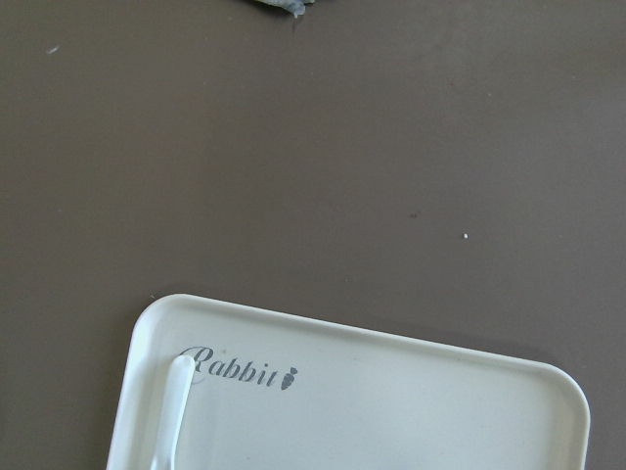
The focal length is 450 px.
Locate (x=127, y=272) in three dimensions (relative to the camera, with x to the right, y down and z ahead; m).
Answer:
(-0.138, 0.029, 0.334)

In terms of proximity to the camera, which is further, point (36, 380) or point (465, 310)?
point (36, 380)

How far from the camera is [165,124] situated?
340 mm

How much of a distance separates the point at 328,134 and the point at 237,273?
121 mm

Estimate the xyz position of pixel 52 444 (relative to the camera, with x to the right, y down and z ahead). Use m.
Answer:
(-0.191, 0.154, 0.329)

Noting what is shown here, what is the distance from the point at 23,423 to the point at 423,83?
1.258 feet

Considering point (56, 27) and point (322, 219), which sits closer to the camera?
point (322, 219)

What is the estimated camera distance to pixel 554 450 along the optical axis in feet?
0.974

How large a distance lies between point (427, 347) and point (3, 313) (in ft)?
1.027

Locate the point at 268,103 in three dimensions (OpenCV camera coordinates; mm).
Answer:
(-34, -96, 335)

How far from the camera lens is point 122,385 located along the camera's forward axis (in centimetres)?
31.5

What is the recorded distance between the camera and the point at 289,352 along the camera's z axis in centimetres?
31.7

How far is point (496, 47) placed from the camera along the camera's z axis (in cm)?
32.4

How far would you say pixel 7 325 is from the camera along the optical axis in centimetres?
33.8

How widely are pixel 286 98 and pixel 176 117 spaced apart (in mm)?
84

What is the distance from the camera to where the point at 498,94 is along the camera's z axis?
1.053 ft

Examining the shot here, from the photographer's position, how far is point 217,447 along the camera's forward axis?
0.317 meters

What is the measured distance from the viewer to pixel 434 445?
0.998 feet

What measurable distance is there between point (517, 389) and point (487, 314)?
5.2 cm

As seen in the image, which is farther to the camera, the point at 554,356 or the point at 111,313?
the point at 111,313

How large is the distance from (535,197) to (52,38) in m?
0.383
